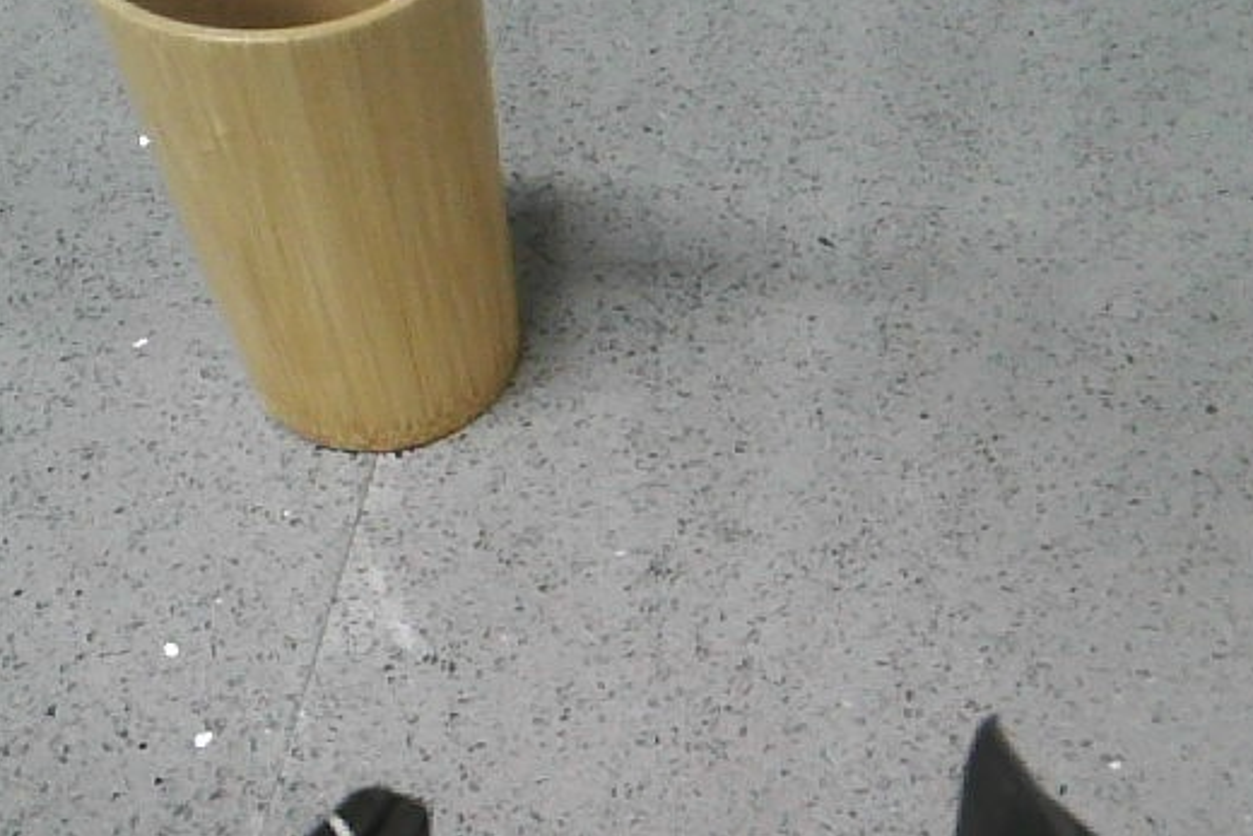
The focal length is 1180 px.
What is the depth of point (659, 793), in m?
0.28
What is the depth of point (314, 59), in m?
0.23
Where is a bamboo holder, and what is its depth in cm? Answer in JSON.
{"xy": [319, 121], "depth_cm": 24.5}
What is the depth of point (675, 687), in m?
0.30
